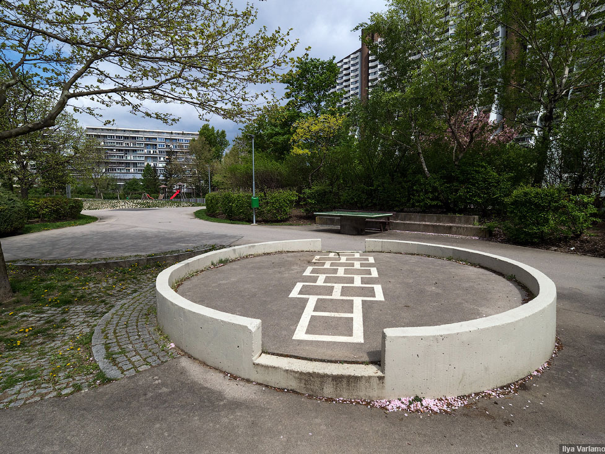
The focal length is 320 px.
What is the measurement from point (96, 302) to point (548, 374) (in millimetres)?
6275

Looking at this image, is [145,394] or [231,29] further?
[231,29]

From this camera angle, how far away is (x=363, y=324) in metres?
3.72

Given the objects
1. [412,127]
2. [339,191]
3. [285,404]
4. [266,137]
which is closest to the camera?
[285,404]

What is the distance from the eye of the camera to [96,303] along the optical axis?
17.7ft

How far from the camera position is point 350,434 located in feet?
7.27

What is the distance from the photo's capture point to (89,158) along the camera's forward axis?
82.0ft

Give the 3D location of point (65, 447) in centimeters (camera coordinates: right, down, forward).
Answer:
(-162, 151, 225)

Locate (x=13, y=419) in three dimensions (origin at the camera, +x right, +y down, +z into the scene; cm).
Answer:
(-225, 150, 259)

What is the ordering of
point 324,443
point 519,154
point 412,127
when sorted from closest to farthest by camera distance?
1. point 324,443
2. point 519,154
3. point 412,127

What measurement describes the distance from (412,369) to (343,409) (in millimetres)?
635

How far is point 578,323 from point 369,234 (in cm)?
936

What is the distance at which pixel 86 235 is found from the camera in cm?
1380

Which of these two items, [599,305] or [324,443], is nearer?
[324,443]

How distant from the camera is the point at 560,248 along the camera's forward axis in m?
8.80

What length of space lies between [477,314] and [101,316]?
17.1ft

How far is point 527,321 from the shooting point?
9.02 ft

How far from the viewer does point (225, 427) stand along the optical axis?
234 centimetres

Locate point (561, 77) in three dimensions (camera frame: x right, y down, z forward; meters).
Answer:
(9.90, -5.72, 11.69)

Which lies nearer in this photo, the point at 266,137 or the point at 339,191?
the point at 339,191

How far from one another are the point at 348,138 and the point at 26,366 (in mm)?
22622

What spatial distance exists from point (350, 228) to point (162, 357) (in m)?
10.6

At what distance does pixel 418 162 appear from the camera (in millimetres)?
15688
